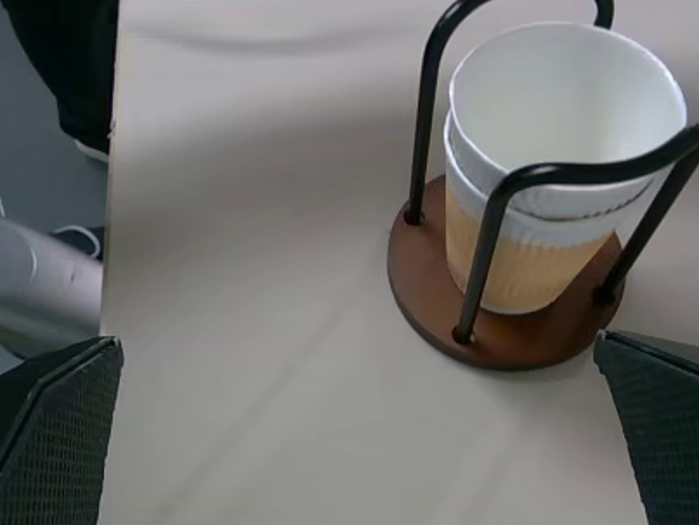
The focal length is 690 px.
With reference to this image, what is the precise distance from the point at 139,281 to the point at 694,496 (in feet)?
0.95

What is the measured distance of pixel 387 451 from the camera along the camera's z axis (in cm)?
29.1

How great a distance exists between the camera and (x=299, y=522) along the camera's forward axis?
0.28 m

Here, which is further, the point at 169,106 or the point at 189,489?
the point at 169,106

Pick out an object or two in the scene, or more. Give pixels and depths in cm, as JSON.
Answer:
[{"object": "holder", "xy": [550, 168], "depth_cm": 21.0}]

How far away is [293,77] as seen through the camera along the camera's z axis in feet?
1.32

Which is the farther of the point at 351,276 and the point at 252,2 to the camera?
the point at 252,2

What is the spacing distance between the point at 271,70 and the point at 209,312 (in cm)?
16.2

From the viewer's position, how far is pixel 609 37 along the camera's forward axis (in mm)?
248

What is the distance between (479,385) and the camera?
1.002ft

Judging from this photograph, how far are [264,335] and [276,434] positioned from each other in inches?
1.87

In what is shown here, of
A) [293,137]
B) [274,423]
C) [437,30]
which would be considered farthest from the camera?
[293,137]

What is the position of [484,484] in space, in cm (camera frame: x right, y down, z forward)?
(5.5, 9.1, 28.5)

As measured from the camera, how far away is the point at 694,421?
8.3 cm

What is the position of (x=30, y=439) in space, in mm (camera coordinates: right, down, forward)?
(-33, 18, 67)

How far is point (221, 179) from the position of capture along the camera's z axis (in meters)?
0.36

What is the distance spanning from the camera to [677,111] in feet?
0.75

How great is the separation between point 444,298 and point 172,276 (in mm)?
132
